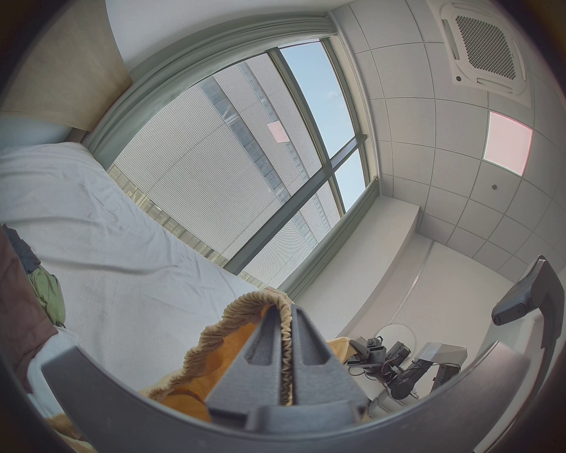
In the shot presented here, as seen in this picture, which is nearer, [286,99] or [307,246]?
[286,99]

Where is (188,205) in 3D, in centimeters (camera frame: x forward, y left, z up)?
(107.7, 73.4, 16.9)

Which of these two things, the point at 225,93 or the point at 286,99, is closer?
the point at 225,93

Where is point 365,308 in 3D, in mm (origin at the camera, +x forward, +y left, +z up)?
(1858, -1197, -1175)

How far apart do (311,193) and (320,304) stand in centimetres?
144.1

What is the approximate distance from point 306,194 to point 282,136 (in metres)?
0.645

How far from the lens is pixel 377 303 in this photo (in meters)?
2.067

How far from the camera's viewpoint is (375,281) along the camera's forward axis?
1.748 m

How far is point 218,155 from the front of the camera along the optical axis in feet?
3.557

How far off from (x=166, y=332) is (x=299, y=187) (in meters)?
1.672

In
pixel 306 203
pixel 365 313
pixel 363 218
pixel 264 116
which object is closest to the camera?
pixel 264 116

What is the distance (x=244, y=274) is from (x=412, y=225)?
2558 millimetres

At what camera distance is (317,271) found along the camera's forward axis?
2073 millimetres

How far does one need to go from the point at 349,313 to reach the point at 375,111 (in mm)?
2625

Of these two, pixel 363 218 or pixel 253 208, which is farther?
pixel 363 218

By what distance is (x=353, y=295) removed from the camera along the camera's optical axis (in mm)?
1768

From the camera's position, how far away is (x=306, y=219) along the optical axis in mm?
1844

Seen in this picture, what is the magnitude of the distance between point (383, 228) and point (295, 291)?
65.17 inches

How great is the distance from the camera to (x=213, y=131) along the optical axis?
0.989 meters

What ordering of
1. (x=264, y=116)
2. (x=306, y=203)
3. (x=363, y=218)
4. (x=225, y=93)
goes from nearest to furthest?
(x=225, y=93) < (x=264, y=116) < (x=306, y=203) < (x=363, y=218)

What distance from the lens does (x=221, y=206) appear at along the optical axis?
49.33 inches

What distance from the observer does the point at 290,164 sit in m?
1.525

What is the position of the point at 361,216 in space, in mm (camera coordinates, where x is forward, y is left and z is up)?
(2349, -1313, 160)
